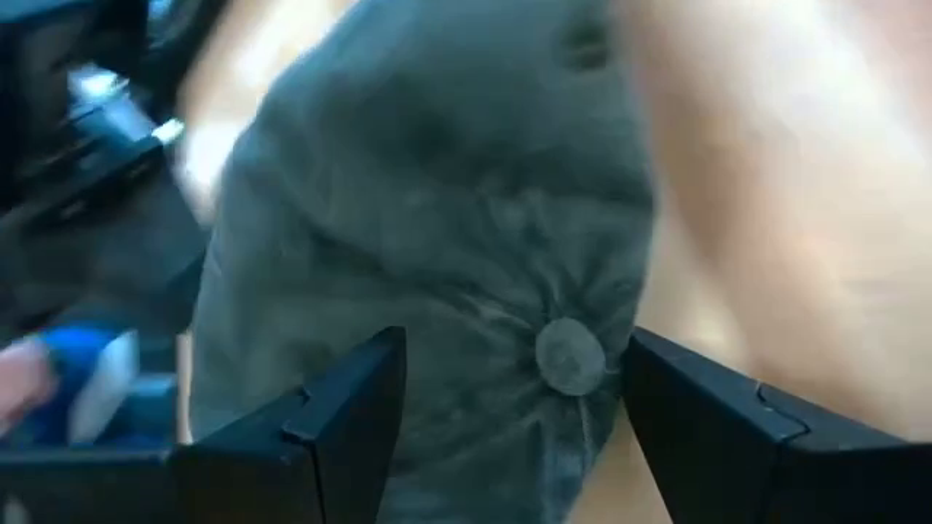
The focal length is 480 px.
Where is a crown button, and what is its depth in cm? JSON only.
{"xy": [568, 354], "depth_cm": 10.8}
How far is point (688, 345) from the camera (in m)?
0.102
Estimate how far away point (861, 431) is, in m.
0.060
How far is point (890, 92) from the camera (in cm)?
8.4
